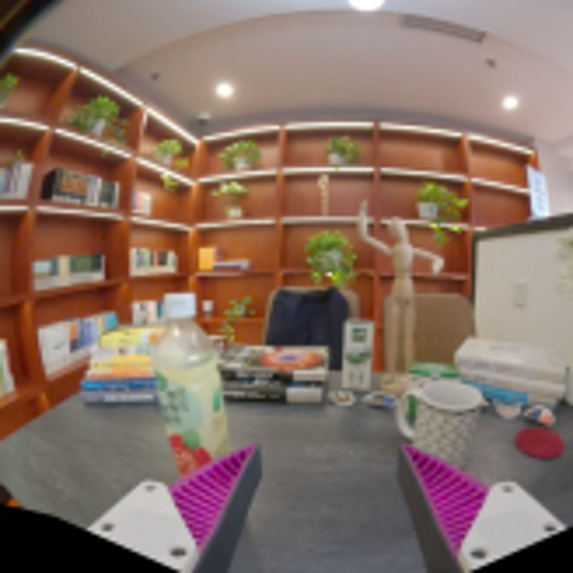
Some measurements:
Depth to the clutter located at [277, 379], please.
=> 0.55 m
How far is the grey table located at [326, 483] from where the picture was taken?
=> 0.29 m
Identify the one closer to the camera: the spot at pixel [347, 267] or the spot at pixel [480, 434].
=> the spot at pixel [480, 434]
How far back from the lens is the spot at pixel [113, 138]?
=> 1.64 m
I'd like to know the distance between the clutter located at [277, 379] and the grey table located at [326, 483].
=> 0.27 m
